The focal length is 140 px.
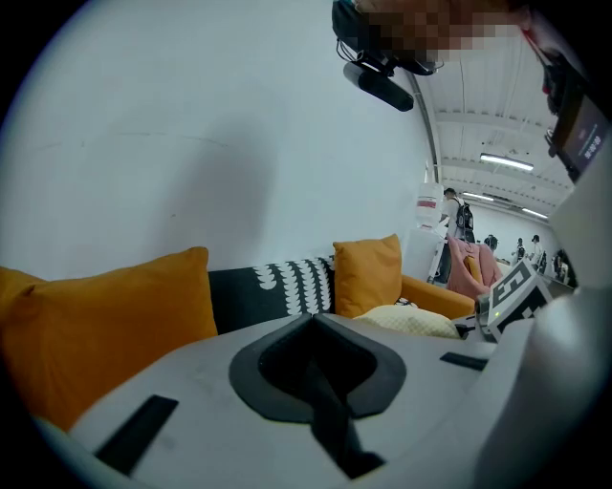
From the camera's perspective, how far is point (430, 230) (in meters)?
1.06

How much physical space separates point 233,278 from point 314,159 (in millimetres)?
409

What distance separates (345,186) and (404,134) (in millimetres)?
921

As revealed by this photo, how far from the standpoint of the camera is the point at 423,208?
1.10m

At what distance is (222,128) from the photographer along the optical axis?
0.24 m

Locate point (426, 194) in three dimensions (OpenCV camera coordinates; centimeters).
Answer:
(108.7, -45.7, 107.3)

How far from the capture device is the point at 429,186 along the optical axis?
41.09 inches

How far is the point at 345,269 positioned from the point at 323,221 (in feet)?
0.64

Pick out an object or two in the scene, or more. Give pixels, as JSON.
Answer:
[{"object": "cloth", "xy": [406, 321]}]

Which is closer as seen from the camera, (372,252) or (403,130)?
(372,252)

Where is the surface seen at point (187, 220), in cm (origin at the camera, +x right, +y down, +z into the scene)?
(-25.4, -5.0, 25.2)

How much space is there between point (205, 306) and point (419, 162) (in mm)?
2070

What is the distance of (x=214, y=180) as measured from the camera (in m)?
0.27

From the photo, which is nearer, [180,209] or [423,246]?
[180,209]

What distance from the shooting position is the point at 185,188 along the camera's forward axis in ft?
0.77

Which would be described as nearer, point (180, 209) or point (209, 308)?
point (209, 308)

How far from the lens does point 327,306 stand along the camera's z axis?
458 mm

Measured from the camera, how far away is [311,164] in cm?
41.7
